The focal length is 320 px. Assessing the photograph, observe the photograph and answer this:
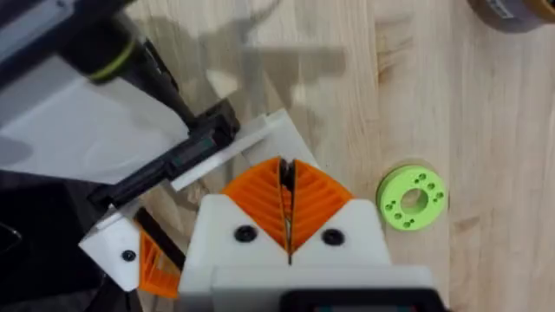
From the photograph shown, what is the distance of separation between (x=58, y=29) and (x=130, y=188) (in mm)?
135

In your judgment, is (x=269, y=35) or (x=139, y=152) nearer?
(x=139, y=152)

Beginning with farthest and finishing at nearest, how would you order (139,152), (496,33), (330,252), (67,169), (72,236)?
1. (72,236)
2. (496,33)
3. (139,152)
4. (67,169)
5. (330,252)

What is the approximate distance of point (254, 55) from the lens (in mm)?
367

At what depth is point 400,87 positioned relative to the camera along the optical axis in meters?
0.39

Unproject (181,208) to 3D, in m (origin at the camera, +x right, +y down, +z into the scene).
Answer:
(-0.130, 0.075, 0.413)

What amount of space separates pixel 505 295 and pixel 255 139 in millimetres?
521

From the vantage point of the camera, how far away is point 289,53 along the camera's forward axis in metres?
0.37

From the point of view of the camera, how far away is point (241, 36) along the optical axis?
36.0 cm

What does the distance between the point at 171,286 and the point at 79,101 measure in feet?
0.60

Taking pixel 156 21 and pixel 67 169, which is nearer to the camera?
pixel 67 169

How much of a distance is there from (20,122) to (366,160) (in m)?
0.36

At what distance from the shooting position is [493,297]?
49.2 cm

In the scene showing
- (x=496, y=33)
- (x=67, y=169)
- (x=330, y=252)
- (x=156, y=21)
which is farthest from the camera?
(x=496, y=33)

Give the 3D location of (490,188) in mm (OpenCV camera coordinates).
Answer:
(289, 52, 439)

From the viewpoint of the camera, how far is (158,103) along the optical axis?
0.17 m

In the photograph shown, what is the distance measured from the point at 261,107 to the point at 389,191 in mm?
194

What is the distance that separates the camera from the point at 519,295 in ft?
1.62

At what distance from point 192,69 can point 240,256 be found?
11.73 inches

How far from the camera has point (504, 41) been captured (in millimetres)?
384

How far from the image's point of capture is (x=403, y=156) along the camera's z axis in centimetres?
41.5

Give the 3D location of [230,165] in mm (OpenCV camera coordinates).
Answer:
(-65, 19, 402)

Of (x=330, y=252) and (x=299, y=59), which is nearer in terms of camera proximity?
(x=330, y=252)
